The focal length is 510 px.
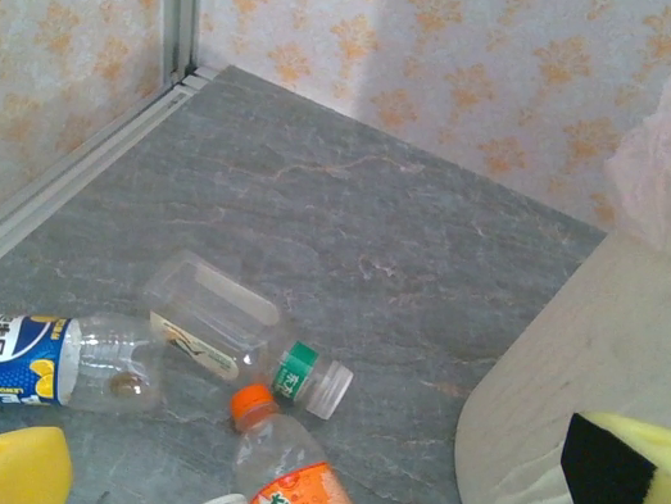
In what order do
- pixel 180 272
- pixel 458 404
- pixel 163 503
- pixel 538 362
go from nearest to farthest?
1. pixel 538 362
2. pixel 163 503
3. pixel 180 272
4. pixel 458 404

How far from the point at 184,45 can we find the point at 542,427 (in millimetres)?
596

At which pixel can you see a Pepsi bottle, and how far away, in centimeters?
(0, 358), 29.3 centimeters

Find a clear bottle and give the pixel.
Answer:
(226, 331)

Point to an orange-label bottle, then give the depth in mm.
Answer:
(290,498), 292 mm

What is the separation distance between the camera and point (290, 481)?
11.77 inches

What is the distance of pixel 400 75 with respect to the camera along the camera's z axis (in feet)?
1.948

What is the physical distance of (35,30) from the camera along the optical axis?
433 millimetres

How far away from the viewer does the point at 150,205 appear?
1.552 ft

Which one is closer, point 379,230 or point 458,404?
point 458,404

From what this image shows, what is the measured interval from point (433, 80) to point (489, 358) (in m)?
0.319

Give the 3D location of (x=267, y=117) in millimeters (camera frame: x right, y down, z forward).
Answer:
(-82, -162, 606)

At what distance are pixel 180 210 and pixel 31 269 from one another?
139mm

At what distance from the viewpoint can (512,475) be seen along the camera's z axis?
11.92 inches

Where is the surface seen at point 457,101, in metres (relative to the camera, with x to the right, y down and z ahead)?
(0.141, -0.174, 0.592)

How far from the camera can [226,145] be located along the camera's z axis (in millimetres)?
556

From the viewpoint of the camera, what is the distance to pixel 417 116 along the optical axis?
620 millimetres

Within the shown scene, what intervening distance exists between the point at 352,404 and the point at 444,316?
13.5 centimetres

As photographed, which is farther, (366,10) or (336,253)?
(366,10)

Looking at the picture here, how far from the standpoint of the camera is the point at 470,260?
538 millimetres
